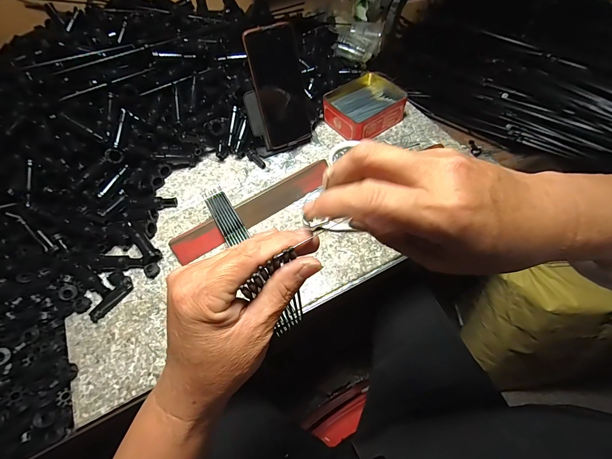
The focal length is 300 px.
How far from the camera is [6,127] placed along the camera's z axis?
0.447m

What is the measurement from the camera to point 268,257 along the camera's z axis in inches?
6.77

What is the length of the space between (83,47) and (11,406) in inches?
20.07

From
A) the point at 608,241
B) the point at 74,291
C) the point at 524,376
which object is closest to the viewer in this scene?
the point at 608,241

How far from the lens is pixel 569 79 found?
47.1 centimetres

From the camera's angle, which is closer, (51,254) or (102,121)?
(51,254)

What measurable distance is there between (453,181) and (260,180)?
0.386 meters

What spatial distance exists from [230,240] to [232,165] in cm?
16.4

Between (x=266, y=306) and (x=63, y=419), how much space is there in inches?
13.38

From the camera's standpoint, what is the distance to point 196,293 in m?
0.157

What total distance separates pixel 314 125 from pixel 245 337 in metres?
0.463

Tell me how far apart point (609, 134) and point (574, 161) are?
0.055 m

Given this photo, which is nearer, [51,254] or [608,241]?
[608,241]

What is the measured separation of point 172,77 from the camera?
50.9cm

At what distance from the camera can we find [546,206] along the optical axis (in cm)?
16.4

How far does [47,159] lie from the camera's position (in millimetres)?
449

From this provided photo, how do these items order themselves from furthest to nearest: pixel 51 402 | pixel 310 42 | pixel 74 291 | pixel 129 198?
pixel 310 42 → pixel 129 198 → pixel 74 291 → pixel 51 402

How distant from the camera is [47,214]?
434 millimetres

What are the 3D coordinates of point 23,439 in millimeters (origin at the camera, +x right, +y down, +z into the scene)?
(-303, 226, 327)

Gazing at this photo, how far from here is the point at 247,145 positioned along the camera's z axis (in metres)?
0.525

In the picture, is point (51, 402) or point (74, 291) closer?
point (51, 402)

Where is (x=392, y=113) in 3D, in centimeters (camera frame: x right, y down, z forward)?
(15.3, -20.5, 53.9)

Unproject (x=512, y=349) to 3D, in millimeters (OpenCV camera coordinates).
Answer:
(492, 286, 727)
